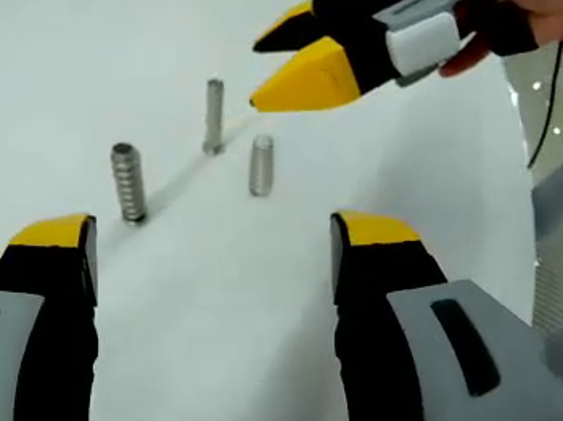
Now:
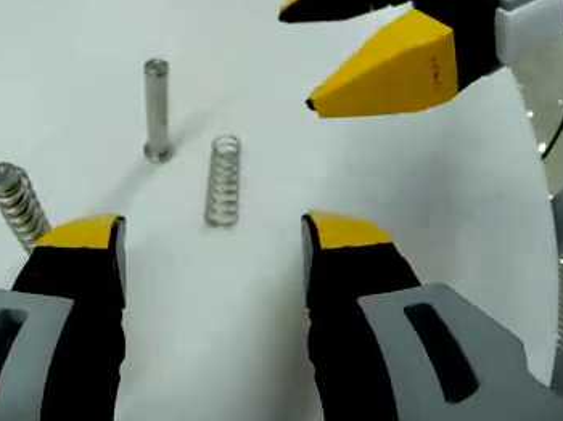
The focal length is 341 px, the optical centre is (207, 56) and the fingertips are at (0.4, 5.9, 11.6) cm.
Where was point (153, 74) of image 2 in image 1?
[214, 90]
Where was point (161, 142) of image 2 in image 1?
[216, 140]
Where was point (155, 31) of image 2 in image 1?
[193, 56]
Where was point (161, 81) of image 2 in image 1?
[219, 95]
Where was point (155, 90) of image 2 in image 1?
[214, 102]
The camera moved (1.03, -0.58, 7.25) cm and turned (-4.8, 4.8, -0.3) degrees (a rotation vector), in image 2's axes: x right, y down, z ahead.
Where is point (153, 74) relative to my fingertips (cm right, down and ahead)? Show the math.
In image 1: (214, 90)
Lens distortion: small
Without the rotation = (214, 90) rotated by (4.8, -4.8, 0.3) degrees = (185, 61)
Parallax in x = 185 - 153 = 32 px
Pixels from centre = 185 - 207 = -22 px
Depth = (focal length * move right - pixels from centre * move ahead) / parallax = (341 * 1.03 - (-22) * 7.25) / 32 = (351.23 - (-159.5)) / 32 = 510.73 / 32 = 16.0 cm
Right of the camera = (x - centre x) * depth / focal length = (153 - 207) * 16.0 / 341 = -2.5 cm
Down from the camera = (y - centre y) * depth / focal length = (74 - 56) * 16.0 / 341 = 0.8 cm
From the fingertips = (right, down, depth) - fingertips = (-2.5, 0.8, 16.0) - (0.4, 5.9, 11.6) = (-2.9, -5.1, 4.4) cm
Would closing now pinch that exact spot? no
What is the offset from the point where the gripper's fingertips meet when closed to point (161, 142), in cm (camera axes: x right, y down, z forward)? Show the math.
In image 1: (216, 140)
Lens distortion: small
Without the rotation = (216, 140) rotated by (4.8, -4.8, 0.3) degrees = (187, 110)
Parallax in y = 110 - 142 = -32 px
Pixels from centre = 110 - 56 = 54 px
Depth = (focal length * move down - pixels from centre * move ahead) / parallax = (341 * (-0.58) - 54 * 7.25) / (-32) = (-197.78 - 391.5) / (-32) = -589.28 / (-32) = 18.4 cm
Right of the camera ≈ -2.5 cm
Down from the camera ≈ 4.8 cm
From the fingertips = (right, down, depth) - fingertips = (-2.5, 4.8, 18.4) - (0.4, 5.9, 11.6) = (-2.9, -1.1, 6.8) cm
Would closing now pinch that exact spot? no
